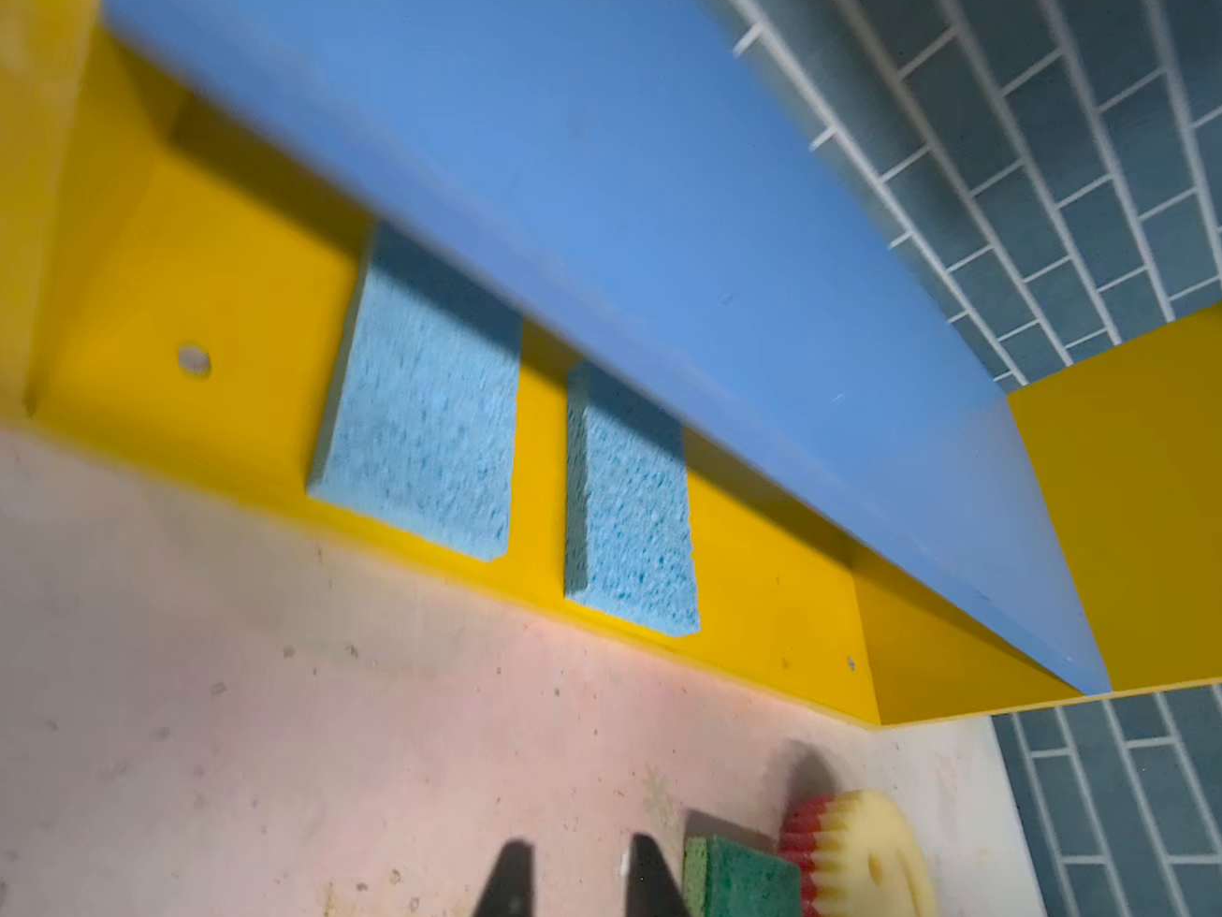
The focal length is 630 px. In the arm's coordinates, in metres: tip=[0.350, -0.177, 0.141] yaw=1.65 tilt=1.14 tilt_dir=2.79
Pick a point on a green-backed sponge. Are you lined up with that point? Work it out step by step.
Green-backed sponge: pixel (738, 888)
Spot straight below the gripper: (245, 875)
Offset right in the image ≈ 0.207 m
Offset up in the image ≈ -0.005 m
Image right, in the arm's axes = (cos(yaw), sin(yaw)) = (cos(1.65), sin(1.65)) = (-0.079, 0.997)
Image up, in the arm's axes = (-sin(yaw), cos(yaw)) = (-0.997, -0.079)
Move = offset right × image right + offset up × image up = 0.207 × (-0.079, 0.997) + (-0.005) × (-0.997, -0.079) = (-0.011, 0.207) m
Target = tip + move = (0.350, -0.177) + (-0.011, 0.207) = (0.339, 0.030) m
Distance to move = √((-0.011)² + 0.207²) = 0.207 m
Lined up (within 0.02 m)? 0.207 ≥ 0.02, so no
